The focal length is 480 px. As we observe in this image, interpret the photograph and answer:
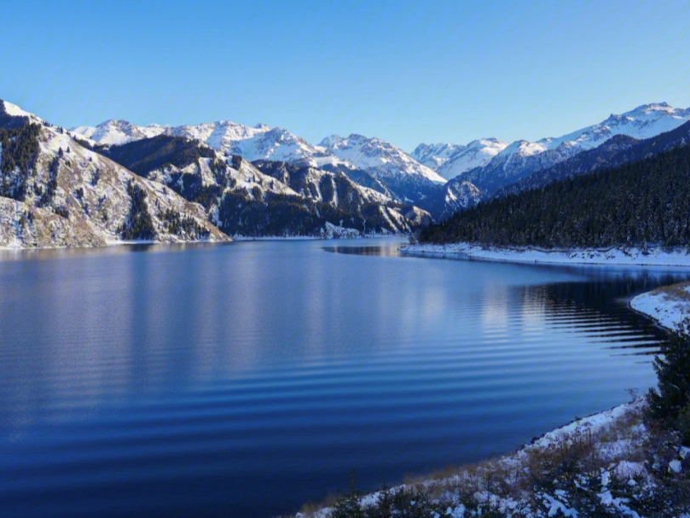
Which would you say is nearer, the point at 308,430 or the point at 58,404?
the point at 308,430

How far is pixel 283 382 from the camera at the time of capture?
86.3 feet

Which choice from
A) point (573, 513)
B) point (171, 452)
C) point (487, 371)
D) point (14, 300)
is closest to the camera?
point (573, 513)

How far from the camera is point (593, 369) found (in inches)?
1115

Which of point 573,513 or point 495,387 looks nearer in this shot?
point 573,513

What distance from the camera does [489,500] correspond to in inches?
438

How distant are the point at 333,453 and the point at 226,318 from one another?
30.6 meters

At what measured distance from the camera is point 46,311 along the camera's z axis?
50003mm

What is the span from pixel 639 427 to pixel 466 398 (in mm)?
8632

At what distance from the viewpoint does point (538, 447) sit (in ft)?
52.3

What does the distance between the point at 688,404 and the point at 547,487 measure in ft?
18.7

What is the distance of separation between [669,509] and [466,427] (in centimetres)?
1139

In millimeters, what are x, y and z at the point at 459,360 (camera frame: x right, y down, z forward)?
(7359, 6523, 30500)

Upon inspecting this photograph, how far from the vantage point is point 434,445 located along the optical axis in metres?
18.1

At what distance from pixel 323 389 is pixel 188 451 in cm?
857

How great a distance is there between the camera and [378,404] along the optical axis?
2268cm

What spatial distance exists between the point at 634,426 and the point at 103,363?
29.0 metres

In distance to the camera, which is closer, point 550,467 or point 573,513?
point 573,513

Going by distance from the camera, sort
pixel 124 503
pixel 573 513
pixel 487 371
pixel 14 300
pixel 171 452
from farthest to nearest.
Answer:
pixel 14 300, pixel 487 371, pixel 171 452, pixel 124 503, pixel 573 513

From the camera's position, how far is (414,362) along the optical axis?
1199 inches

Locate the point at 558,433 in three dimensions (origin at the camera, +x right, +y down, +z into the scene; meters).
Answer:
(8.04, 6.59, 17.74)

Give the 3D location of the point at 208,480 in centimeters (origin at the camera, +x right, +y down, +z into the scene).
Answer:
(-443, 721, 1586)

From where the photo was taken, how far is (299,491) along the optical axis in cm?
1510
